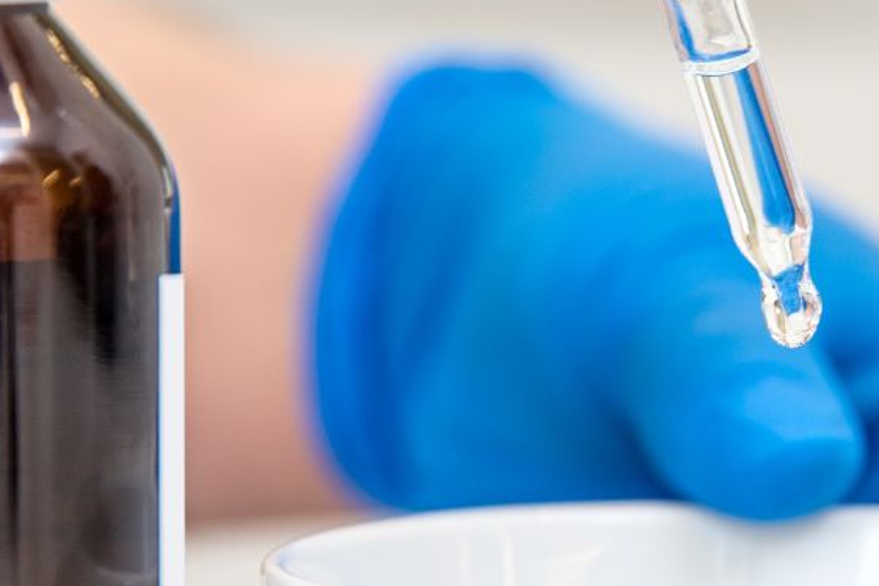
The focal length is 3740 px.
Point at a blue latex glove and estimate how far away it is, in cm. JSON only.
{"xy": [644, 339], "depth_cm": 47.1}
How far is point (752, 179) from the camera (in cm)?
41.4
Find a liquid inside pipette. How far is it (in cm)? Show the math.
Pixel: (757, 190)
Edges: (718, 60), (803, 345)
Size in the image = sqrt((803 - 718)^2 + (345 - 60)^2) = 297 px
Real size ≈ 3.3 cm
Distance from the camera = focal length * real size / size in the image = 3740 * 3.3 / 297 = 41.6 cm
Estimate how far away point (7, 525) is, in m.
0.372
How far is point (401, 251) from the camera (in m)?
0.581
